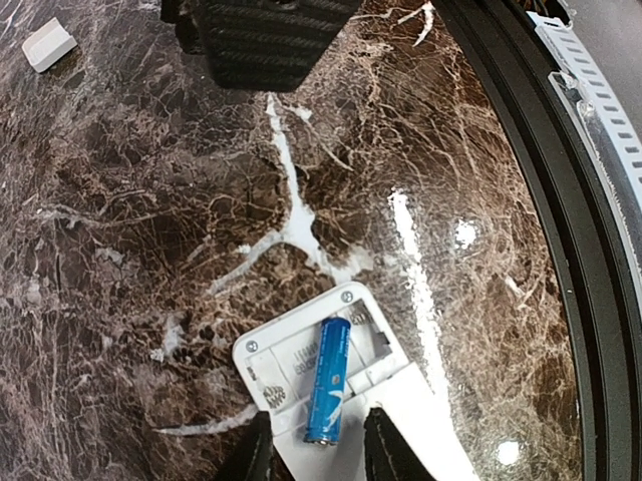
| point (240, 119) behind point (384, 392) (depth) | 51 mm |
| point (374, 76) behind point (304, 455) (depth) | 66 mm |
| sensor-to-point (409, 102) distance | 157 mm |
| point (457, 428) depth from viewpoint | 113 mm |
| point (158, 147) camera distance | 149 mm |
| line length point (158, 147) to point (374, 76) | 114 mm |
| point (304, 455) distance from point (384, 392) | 33 mm |
